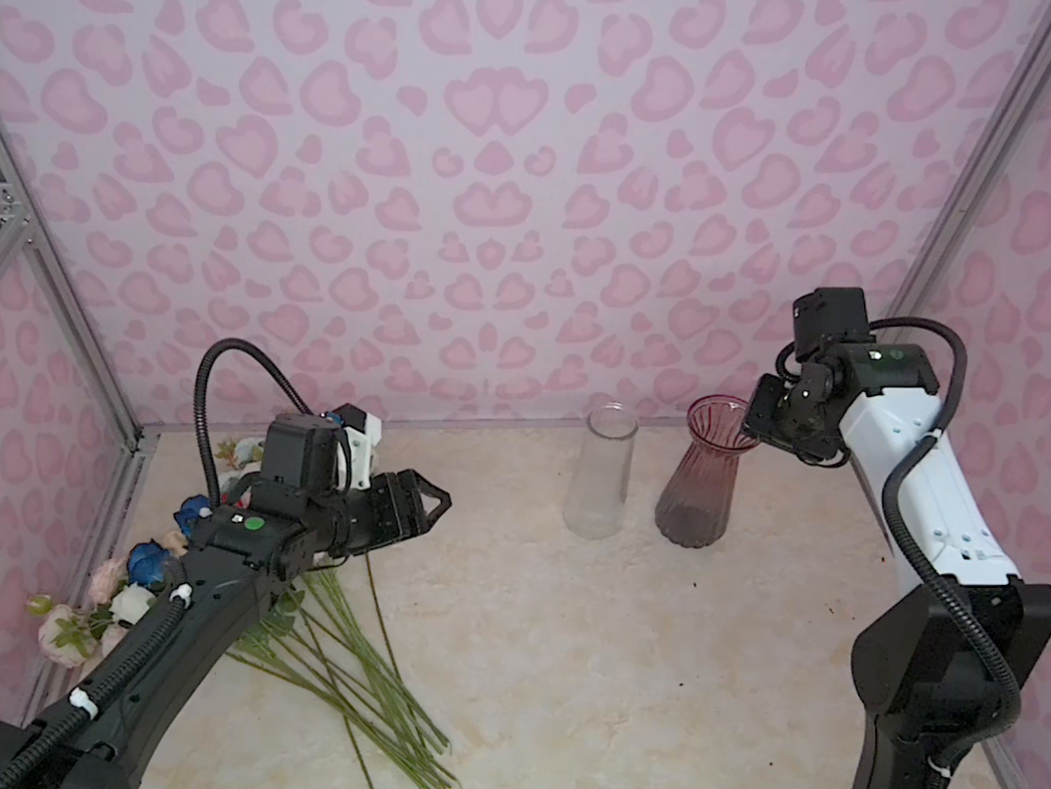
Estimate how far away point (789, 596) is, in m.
1.04
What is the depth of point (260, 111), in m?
0.90
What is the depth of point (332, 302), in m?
1.09
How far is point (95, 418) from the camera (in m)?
1.19
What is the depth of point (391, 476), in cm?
72.3
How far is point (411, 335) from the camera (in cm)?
113.9
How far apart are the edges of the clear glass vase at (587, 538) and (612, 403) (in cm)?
22.1
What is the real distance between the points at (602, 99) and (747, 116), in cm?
17.8
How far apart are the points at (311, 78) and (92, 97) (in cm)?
25.9
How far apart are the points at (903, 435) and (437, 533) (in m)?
0.64
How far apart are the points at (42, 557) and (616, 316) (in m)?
0.89
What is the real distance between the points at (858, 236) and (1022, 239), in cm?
18.3
